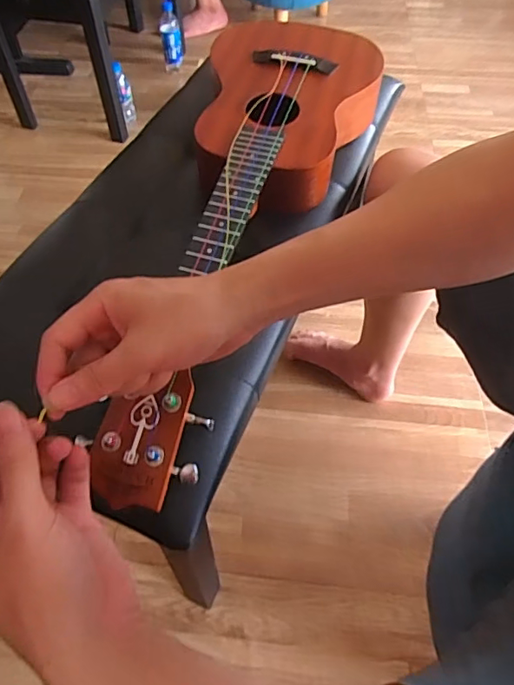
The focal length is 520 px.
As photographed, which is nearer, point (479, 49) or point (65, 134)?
point (65, 134)

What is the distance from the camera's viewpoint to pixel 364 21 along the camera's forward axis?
6.726 feet

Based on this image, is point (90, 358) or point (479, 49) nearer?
point (90, 358)

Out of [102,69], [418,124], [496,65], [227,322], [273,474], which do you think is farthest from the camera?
[496,65]

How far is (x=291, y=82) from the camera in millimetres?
570

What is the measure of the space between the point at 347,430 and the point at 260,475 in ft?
0.583

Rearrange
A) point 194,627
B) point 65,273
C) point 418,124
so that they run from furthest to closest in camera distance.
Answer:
point 418,124 > point 194,627 > point 65,273

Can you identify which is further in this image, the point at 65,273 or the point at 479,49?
the point at 479,49

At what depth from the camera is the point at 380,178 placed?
594 millimetres

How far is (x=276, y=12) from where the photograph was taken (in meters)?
1.844

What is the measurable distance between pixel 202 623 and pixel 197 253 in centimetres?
59.7

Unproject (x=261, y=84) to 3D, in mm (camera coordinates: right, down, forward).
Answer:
(5, -304, 580)

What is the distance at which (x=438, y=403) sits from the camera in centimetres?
98.9

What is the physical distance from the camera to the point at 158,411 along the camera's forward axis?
1.286 ft

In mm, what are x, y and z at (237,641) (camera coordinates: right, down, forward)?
(-30, 419, 778)

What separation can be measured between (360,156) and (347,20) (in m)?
1.816

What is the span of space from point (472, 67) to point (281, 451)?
1677mm

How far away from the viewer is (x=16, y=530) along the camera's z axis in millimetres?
261

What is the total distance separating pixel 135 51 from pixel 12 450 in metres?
2.085

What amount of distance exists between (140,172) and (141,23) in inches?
73.44

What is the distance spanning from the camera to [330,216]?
24.20 inches

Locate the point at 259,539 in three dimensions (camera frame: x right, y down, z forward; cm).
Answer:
(0.2, 30.7, 85.1)

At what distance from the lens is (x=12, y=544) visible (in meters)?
0.259
